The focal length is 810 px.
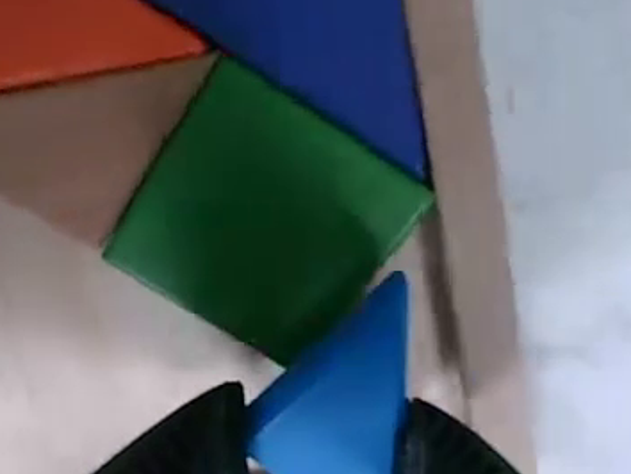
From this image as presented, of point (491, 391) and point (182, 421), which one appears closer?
point (182, 421)

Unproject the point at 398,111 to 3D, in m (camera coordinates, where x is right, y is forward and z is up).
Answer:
(0.014, 0.134, 0.021)

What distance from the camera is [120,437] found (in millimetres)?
150

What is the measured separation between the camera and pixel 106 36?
0.124m

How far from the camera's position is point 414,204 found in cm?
13.8

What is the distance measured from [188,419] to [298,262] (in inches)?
1.46

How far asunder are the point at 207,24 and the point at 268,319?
0.051 metres

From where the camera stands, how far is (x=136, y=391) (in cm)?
14.7

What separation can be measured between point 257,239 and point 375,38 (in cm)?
3.8

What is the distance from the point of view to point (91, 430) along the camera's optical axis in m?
0.148

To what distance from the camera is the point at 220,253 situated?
137mm

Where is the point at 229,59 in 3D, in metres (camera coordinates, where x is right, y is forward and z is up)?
(-0.013, 0.127, 0.027)

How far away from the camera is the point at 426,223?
5.62 inches

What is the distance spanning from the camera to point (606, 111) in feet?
0.485

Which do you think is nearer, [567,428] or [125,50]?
[125,50]

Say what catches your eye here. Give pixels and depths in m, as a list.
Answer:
- small blue triangle (343,419): 0.117 m

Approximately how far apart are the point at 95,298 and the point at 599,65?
0.317 feet
